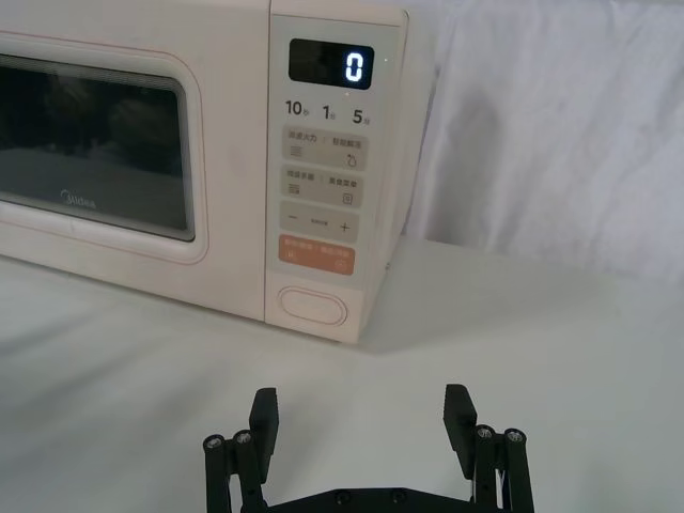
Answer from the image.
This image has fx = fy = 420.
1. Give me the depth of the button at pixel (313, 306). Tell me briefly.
About 0.338 m.
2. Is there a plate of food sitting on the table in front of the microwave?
No, there is no plate of food on the table.
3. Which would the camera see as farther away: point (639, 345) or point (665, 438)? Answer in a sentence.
I think point (639, 345).
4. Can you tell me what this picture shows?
A pale microwave with a lit display sits on a white surface in front of a white cloth backdrop, with a black two-fingered gripper reaching in from the bottom.
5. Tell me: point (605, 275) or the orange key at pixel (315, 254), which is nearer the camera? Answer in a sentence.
The orange key at pixel (315, 254) is closer to the camera.
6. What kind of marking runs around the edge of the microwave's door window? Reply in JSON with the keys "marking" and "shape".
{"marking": "thin reddish outline", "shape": "rectangle with rounded corners"}
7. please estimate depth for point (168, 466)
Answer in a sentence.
That's 0.251 m.
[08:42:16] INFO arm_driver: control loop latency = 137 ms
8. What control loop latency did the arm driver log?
The arm driver logged a control loop latency of 137 ms.
